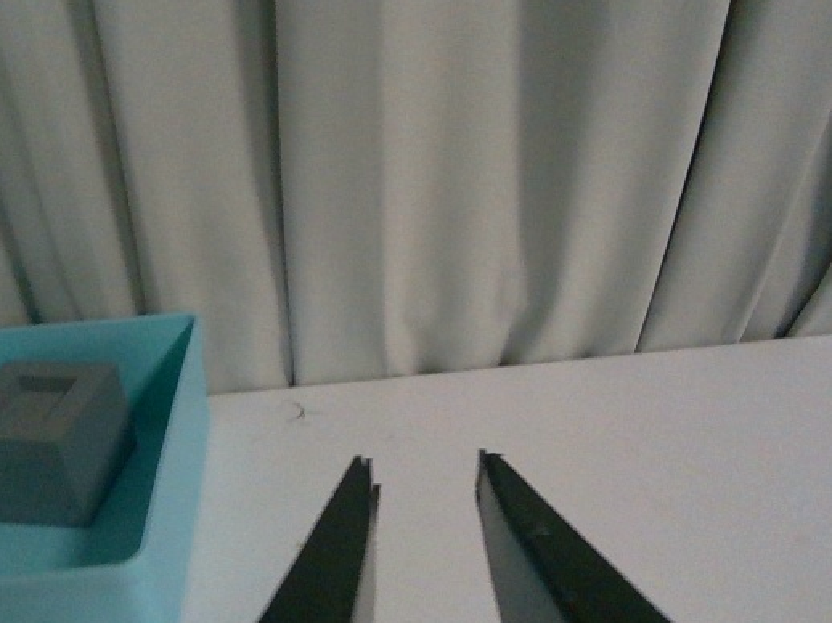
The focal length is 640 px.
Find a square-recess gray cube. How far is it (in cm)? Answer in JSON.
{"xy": [34, 450], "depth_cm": 41.1}
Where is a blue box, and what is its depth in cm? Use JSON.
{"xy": [110, 591], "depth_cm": 31.0}
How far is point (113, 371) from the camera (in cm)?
48.4
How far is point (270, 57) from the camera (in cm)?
45.1
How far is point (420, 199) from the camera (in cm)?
50.5
